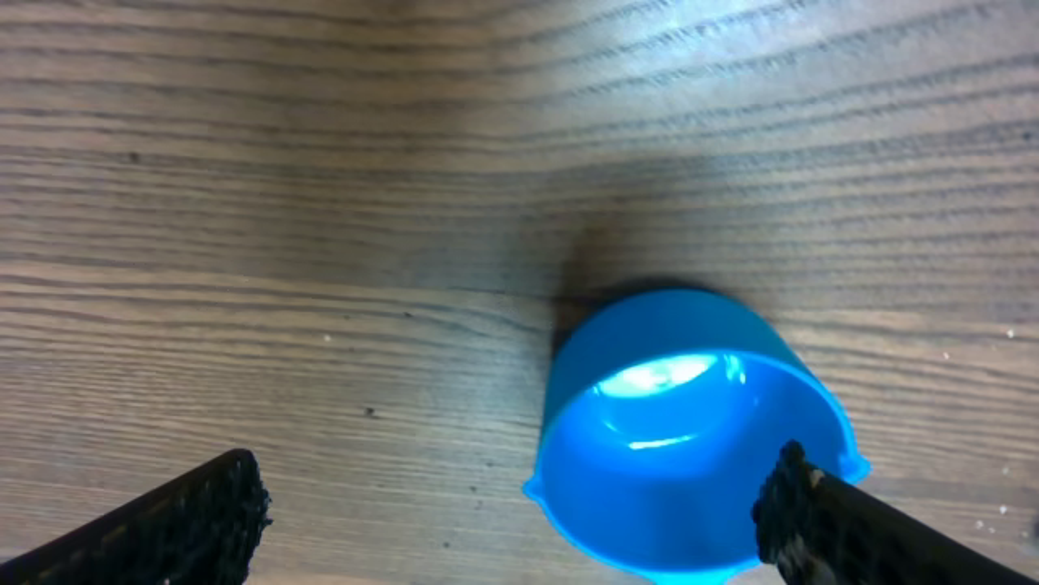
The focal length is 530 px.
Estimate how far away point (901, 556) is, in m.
0.064
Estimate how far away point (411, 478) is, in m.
0.221
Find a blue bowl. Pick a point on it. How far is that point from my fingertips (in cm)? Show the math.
Where the fingertips would meet: at (516, 480), depth ≈ 9.5 cm
Blue bowl: at (684, 390), depth ≈ 18.9 cm
Ahead = object depth - fingertip depth = 18.9 - 9.5 = 9.4 cm
Right of the fingertips ≈ 5.9 cm
Down from the fingertips ≈ 0.1 cm
Straight-line distance = √(ahead² + right² + down²) = √(9.4² + 5.9² + 0.1²) = 11.1 cm
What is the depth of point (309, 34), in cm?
14.3
